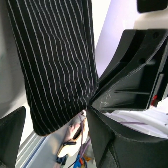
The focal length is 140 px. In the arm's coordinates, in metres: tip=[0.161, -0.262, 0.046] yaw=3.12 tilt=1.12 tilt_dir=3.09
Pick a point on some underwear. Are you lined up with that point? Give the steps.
Underwear: at (54, 63)
Where the gripper would land if it went straight down: (22, 92)
Gap right in the image ~ 0.008 m
Gap up in the image ~ 0.055 m
Image right, in the arm's axes = (cos(yaw), sin(yaw)) = (cos(3.12), sin(3.12)) = (-1.000, 0.022)
Image up, in the arm's axes = (-sin(yaw), cos(yaw)) = (-0.022, -1.000)
Move = gap right * image right + gap up * image up = 0.008 * (-1.000, 0.022) + 0.055 * (-0.022, -1.000) = (-0.009, -0.055) m
New position = tip + move = (0.161, -0.262) + (-0.009, -0.055) = (0.152, -0.317) m
Length of the move = sqrt((-0.009)**2 + (-0.055)**2) = 0.056 m
Lined up (within 0.02 m)? 0.056 >= 0.02, so no
